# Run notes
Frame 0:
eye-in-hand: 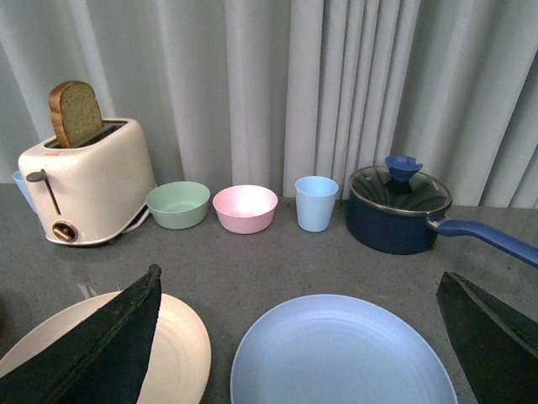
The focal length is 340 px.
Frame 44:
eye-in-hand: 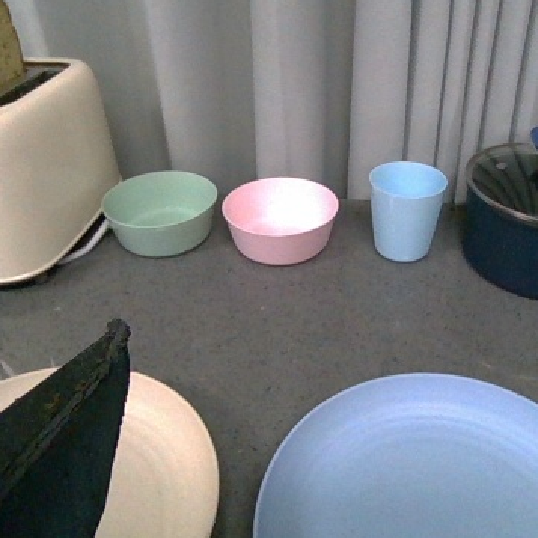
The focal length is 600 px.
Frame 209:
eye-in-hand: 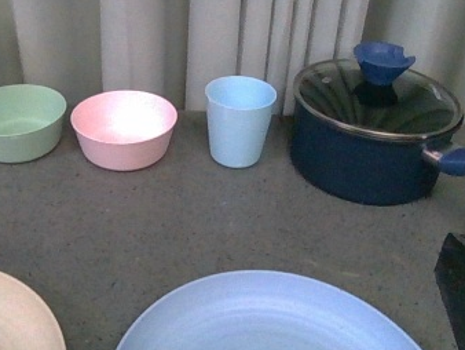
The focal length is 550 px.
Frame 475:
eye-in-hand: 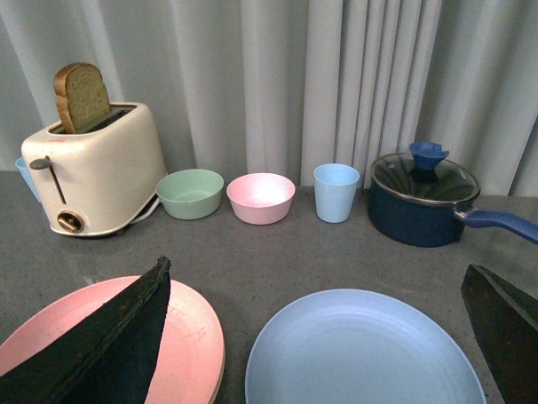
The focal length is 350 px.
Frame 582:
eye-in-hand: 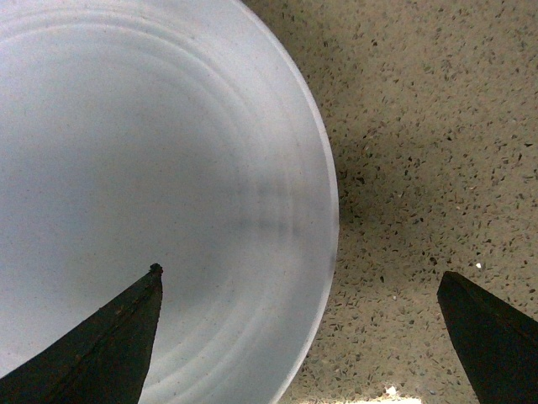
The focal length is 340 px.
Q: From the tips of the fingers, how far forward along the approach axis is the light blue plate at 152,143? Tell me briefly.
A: About 65 millimetres along the axis.
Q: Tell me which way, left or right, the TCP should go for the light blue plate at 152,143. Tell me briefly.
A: That's left.
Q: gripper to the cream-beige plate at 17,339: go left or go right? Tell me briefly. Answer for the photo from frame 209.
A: left
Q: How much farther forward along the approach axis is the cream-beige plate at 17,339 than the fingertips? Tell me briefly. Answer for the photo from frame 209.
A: Looks like 184 millimetres.
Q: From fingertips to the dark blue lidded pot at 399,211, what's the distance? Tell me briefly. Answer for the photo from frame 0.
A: Approximately 450 millimetres.
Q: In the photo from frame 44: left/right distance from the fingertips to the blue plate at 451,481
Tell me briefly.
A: 74 millimetres right, more or less.
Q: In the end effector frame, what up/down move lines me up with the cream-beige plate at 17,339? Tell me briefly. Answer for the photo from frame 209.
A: 258 millimetres down in the wrist view.
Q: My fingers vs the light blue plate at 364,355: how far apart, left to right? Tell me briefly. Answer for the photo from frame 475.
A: That's 78 millimetres right.
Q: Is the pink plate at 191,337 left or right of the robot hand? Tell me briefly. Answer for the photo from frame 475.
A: Left, I think.
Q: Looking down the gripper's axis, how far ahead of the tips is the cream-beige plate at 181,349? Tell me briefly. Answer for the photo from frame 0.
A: Estimated 171 millimetres.
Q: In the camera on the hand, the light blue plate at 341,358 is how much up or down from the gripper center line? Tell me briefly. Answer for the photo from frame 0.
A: A correction of 270 millimetres down.
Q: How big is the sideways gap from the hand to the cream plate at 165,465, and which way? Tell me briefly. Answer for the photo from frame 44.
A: 110 millimetres left, approximately.
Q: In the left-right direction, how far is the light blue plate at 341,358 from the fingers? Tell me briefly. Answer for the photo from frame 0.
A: 73 millimetres right or so.
